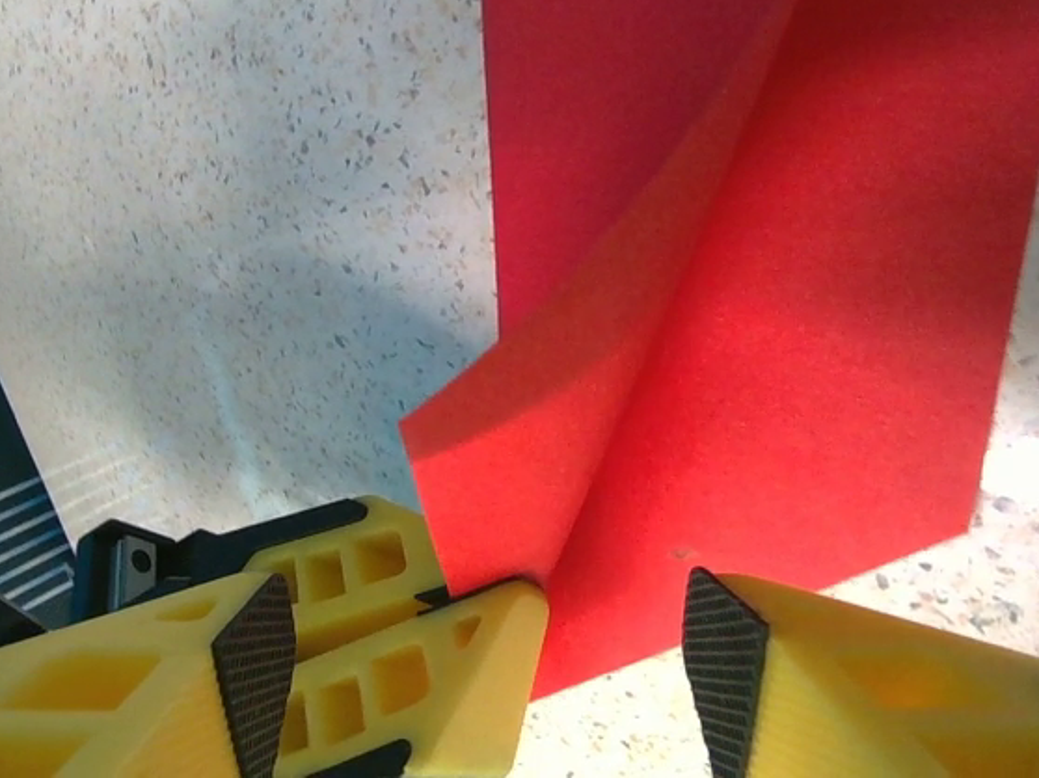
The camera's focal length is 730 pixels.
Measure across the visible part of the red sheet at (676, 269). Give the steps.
Actual size ≈ 9.5 cm
Endpoints: (497, 242), (1008, 321)
Size in the image = sqrt((1008 - 497)^2 + (321 - 242)^2) = 517 px
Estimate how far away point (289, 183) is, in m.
0.21
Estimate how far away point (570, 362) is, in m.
0.13
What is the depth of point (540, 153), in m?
0.15
